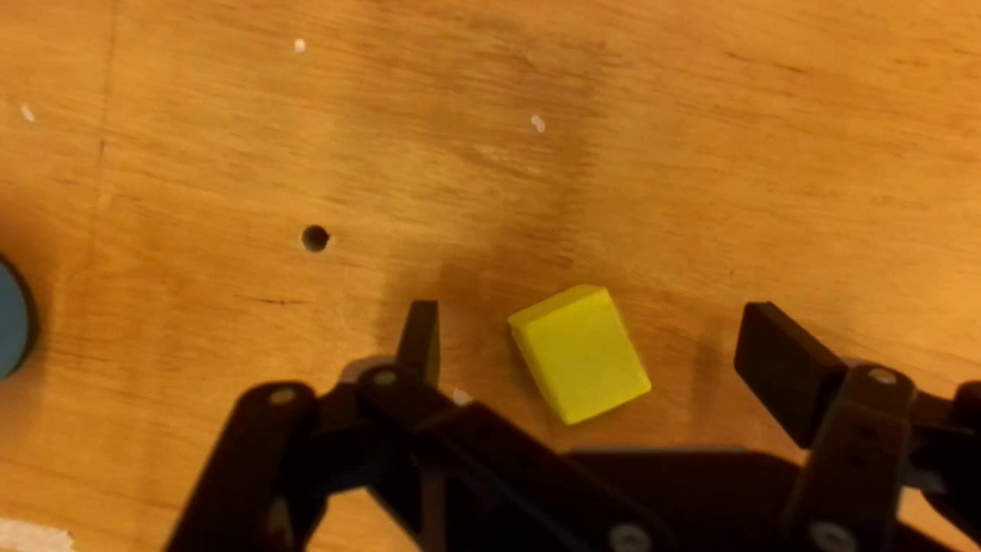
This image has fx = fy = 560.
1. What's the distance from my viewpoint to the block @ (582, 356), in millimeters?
Somewhere near 167 mm.
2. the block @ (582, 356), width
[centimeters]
That'd be about 3.1 cm.
